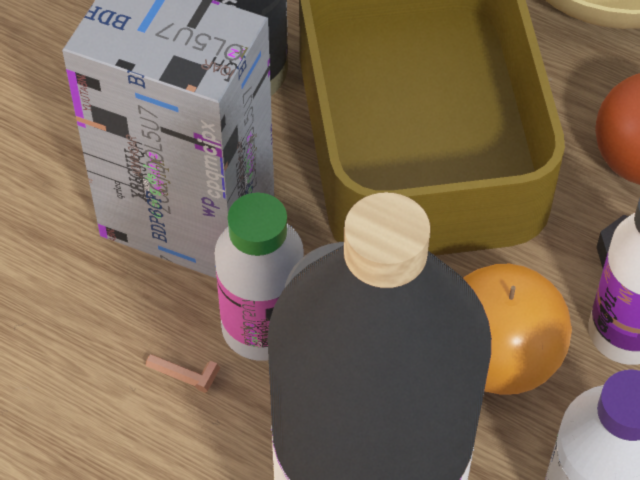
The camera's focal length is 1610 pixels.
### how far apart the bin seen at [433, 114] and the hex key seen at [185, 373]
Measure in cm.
23.0 centimeters

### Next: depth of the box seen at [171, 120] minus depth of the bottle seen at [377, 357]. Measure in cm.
21.5 centimeters behind.

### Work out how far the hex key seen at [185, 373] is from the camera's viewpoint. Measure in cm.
Maybe 87.7 centimeters.

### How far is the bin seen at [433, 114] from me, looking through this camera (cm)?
Its depth is about 97.9 centimeters.

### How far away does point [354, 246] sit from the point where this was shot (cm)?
Estimated at 56.0 centimeters.

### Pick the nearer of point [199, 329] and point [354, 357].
Closer: point [354, 357]

